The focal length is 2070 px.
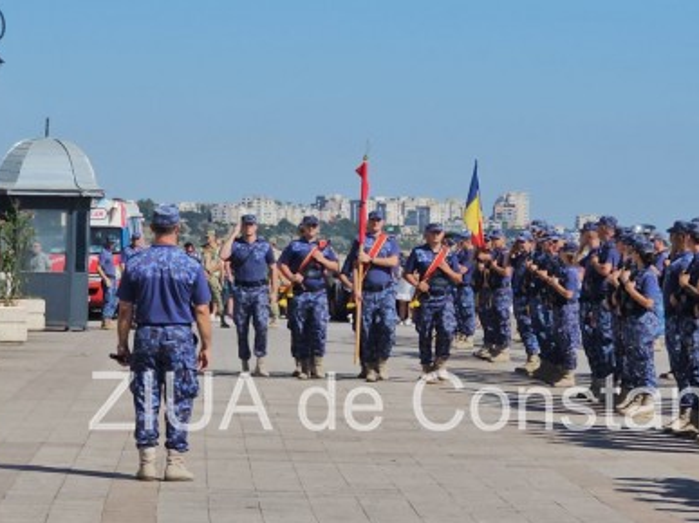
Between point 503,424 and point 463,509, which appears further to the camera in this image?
point 503,424

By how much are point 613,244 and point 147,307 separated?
1060 cm

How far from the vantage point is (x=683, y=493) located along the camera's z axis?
50.0 feet

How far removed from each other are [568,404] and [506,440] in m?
4.91

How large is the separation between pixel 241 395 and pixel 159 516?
1090 cm

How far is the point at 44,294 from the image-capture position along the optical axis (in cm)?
3963

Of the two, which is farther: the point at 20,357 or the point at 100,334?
the point at 100,334

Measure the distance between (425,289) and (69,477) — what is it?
1277 cm

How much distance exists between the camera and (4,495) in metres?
14.2

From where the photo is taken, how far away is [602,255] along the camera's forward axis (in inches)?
973

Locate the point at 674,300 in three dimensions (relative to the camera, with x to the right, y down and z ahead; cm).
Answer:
(322, 38, 2039)

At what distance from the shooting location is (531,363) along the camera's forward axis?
30.9 m

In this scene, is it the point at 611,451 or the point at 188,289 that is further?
the point at 611,451

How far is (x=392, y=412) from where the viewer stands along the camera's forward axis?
22.4 metres

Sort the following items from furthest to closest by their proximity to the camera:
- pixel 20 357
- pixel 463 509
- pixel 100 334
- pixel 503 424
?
1. pixel 100 334
2. pixel 20 357
3. pixel 503 424
4. pixel 463 509

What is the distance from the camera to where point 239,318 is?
27.8m

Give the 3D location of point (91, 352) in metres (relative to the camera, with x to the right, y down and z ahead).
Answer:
(-4.05, 1.43, 32.65)

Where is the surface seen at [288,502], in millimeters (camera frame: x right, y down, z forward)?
(-419, 1646, 14152)

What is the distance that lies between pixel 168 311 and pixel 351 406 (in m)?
8.06

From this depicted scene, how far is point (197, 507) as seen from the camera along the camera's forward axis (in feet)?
45.2

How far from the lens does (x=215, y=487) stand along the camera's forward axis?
14963mm

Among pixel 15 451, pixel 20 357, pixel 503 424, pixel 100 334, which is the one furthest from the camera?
pixel 100 334

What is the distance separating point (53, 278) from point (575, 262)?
14.5m
